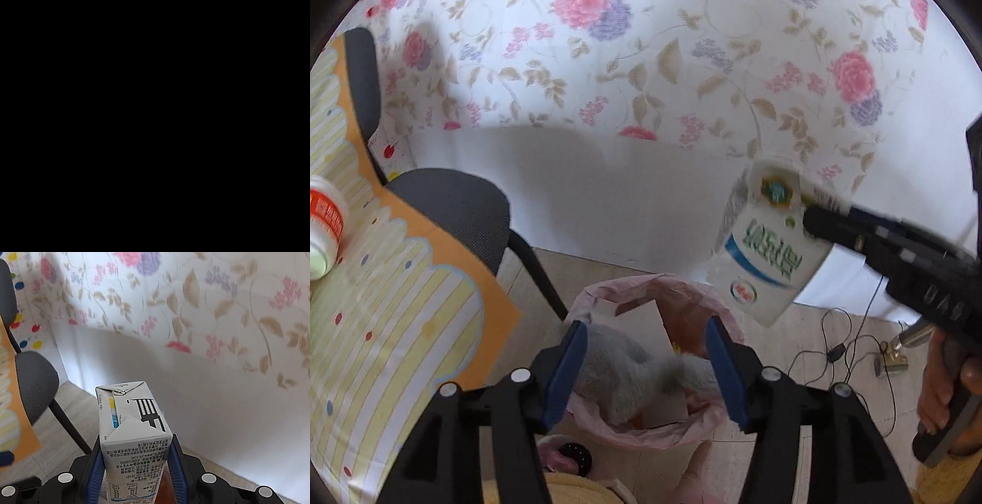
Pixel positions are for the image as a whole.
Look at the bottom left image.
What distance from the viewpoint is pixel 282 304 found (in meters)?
0.29

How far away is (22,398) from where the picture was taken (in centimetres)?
29.9

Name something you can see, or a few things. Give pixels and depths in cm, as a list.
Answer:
- carton [134,439]: 10.0 cm

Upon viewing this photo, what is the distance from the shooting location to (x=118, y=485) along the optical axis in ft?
0.37

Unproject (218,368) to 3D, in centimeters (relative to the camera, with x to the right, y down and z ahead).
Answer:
(15.6, -2.3, 46.2)

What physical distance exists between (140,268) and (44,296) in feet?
2.05

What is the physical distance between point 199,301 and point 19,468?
0.93 metres

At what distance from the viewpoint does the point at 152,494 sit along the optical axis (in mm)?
125

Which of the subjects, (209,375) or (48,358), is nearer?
(209,375)

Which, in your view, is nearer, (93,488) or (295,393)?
(93,488)

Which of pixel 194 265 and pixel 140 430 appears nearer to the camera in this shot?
pixel 140 430

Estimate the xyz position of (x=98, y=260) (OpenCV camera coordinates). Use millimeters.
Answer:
(-160, -356, 495)

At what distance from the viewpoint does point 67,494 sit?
0.206ft

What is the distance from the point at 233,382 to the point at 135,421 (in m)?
0.40

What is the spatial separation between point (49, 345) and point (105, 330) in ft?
1.65

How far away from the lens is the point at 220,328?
405 millimetres

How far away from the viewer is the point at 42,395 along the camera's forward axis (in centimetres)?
31.6

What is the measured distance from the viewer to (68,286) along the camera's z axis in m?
0.64
